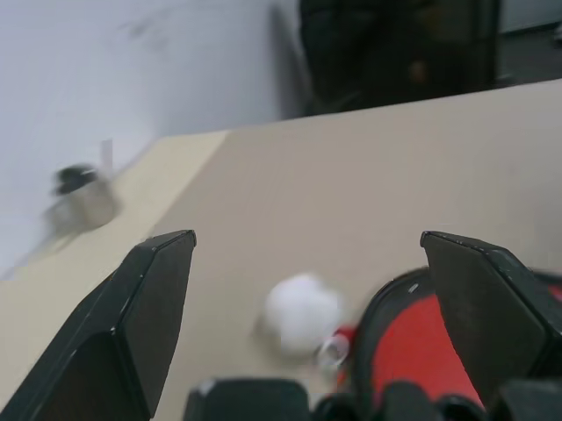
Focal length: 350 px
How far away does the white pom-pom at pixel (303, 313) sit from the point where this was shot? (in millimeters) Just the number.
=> 271
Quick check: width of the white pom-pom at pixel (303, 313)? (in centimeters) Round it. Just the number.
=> 6
